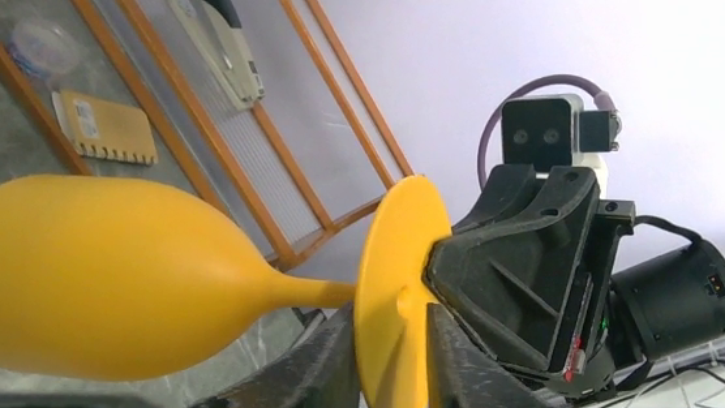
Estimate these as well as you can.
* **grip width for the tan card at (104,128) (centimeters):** 11.3
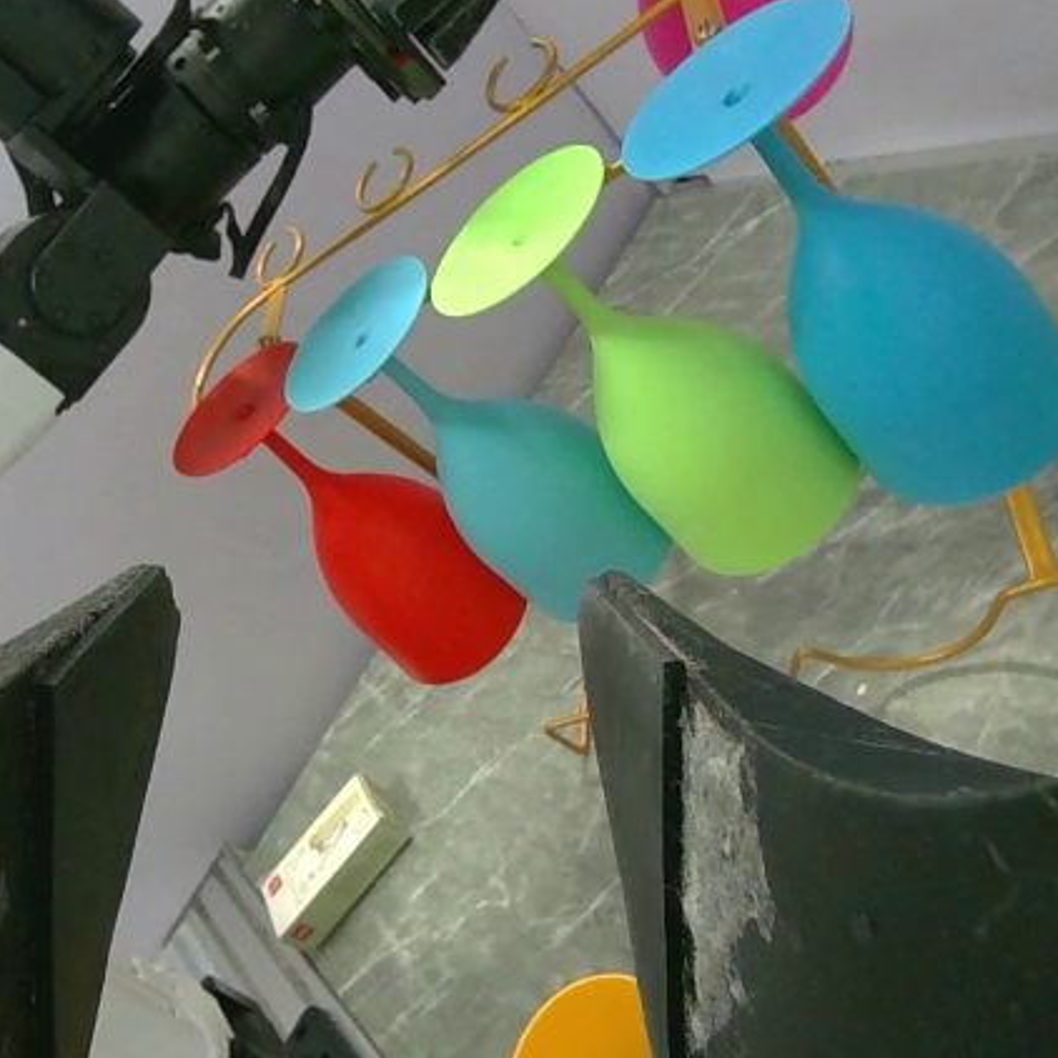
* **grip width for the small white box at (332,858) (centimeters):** 6.1
